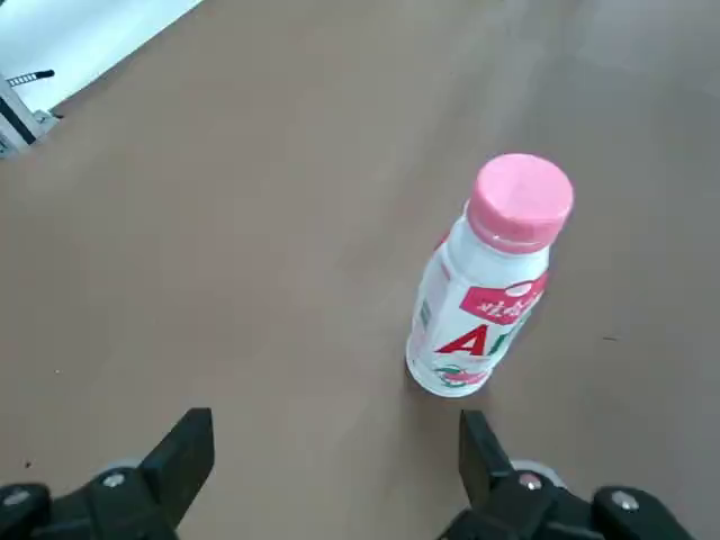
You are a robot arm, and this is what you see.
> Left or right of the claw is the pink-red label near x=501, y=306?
right
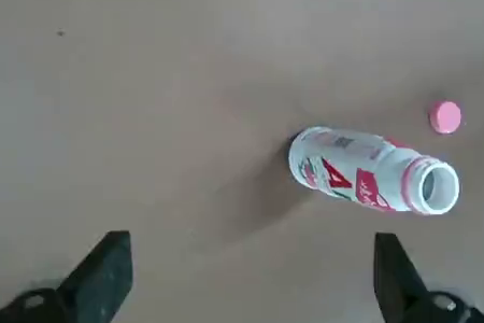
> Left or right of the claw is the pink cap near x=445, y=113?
right
